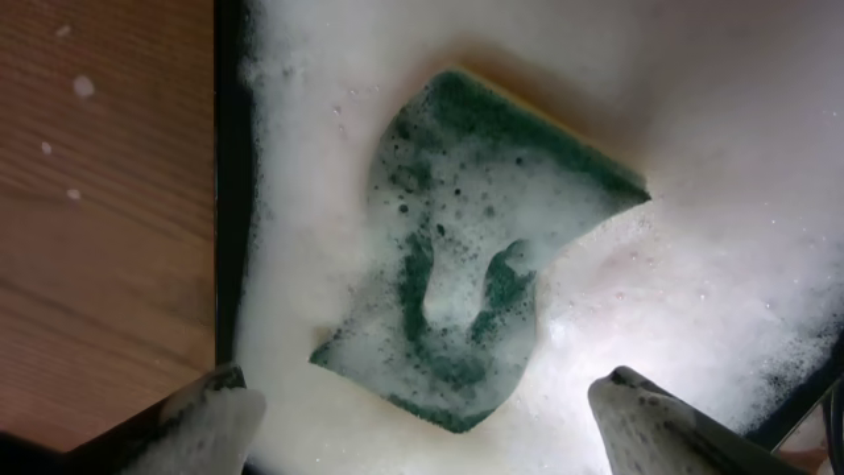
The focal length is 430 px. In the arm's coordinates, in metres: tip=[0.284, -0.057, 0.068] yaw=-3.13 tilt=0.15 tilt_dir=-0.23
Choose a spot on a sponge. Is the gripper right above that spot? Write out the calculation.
Sponge: pixel (476, 251)
Spot straight below the gripper: (445, 276)
Gap right in the picture ≈ 0.010 m
Gap up in the picture ≈ 0.010 m
Picture right, in the arm's axes = (cos(yaw), sin(yaw)) = (cos(-3.13), sin(-3.13)) = (-1.000, -0.012)
Picture up, in the arm's axes = (-sin(yaw), cos(yaw)) = (0.012, -1.000)
Move = gap right * picture right + gap up * picture up = 0.010 * (-1.000, -0.012) + 0.010 * (0.012, -1.000) = (-0.010, -0.010) m
Target = tip + move = (0.284, -0.057) + (-0.010, -0.010) = (0.274, -0.067) m
Length of the move = sqrt((-0.010)^2 + (-0.010)^2) = 0.014 m
Lined up (within 0.02 m)? 0.014 < 0.02, so yes
